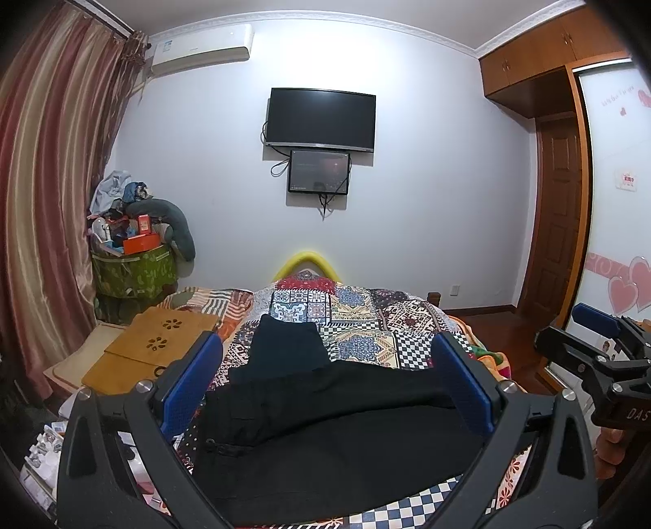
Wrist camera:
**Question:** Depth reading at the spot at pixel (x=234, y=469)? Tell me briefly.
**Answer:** Along the camera's viewing axis, the spot at pixel (x=234, y=469) is 28.0 centimeters out.

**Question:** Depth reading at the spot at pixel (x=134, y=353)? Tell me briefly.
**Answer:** Along the camera's viewing axis, the spot at pixel (x=134, y=353) is 57.4 centimeters out.

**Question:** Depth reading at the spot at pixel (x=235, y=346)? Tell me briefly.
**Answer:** Along the camera's viewing axis, the spot at pixel (x=235, y=346) is 70.3 centimeters out.

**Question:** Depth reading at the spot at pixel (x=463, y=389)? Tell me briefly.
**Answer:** Along the camera's viewing axis, the spot at pixel (x=463, y=389) is 8.1 centimeters out.

